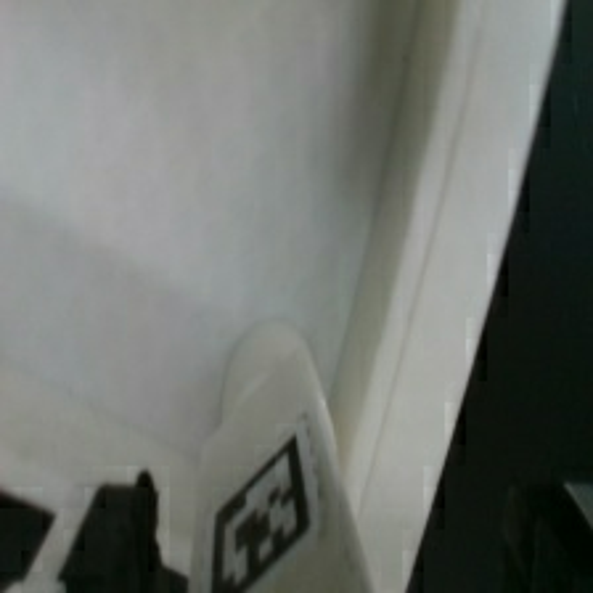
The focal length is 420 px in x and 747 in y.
How much is the distance from point (186, 80) to point (538, 446)?
a. 275 mm b. 149 mm
Answer: b
How much is the distance from point (88, 107) to point (329, 41)?
a. 72 mm b. 47 mm
Answer: a
How much is the distance from point (361, 197) to point (11, 403)?
a. 116 mm b. 163 mm c. 228 mm d. 320 mm
Answer: a
